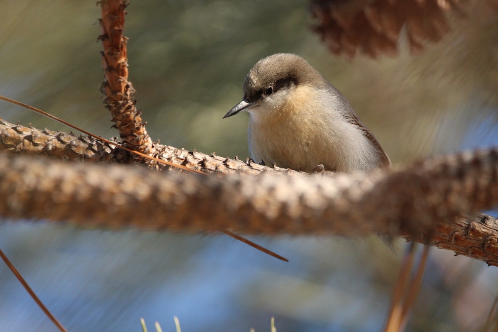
Query: Can you tell whether the small bird is broader than 3.3 inches? Answer yes or no.
Result: No
Query: How far away does the small bird sit from the point where this was shot?
Result: Approx. 10.5 inches
